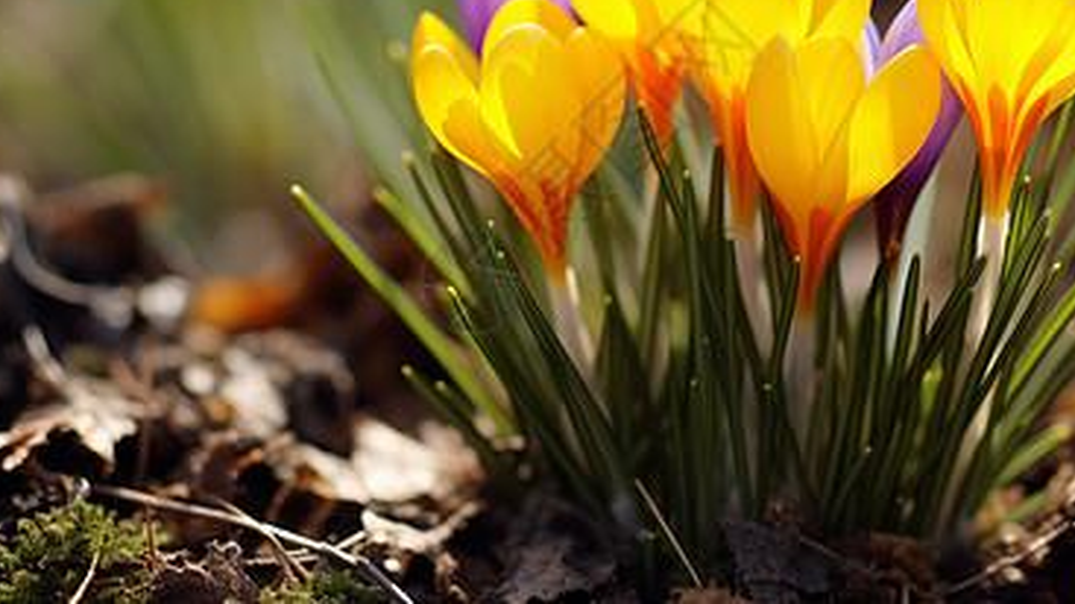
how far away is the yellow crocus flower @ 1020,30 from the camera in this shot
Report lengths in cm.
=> about 28.2 cm
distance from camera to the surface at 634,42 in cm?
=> about 30.0 cm
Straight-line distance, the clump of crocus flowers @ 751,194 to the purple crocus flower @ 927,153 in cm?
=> about 2.7 cm
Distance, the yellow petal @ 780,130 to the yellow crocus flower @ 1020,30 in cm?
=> about 3.6 cm
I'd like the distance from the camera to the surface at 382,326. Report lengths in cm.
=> about 41.7 cm
